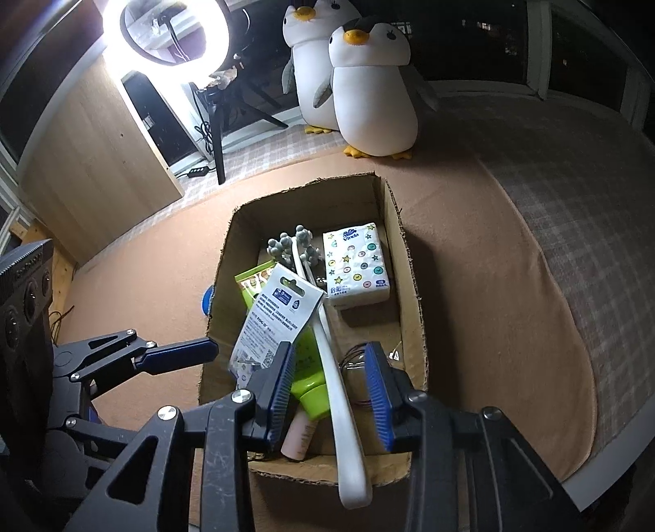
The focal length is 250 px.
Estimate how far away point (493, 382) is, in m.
0.176
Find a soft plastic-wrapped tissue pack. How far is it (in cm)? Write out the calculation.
Pixel: (355, 270)
Edges: (345, 228), (361, 305)
Apparent span = sqrt((361 - 345)**2 + (305 - 228)**2) = 79 px
Real span ~ 7.6 cm
Depth = focal length * real span / apparent span = 250 * 7.6 / 79 = 24.1 cm
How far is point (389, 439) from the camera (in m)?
0.067
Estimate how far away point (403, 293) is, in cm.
20.6
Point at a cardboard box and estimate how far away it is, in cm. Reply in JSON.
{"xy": [333, 204], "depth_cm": 26.6}
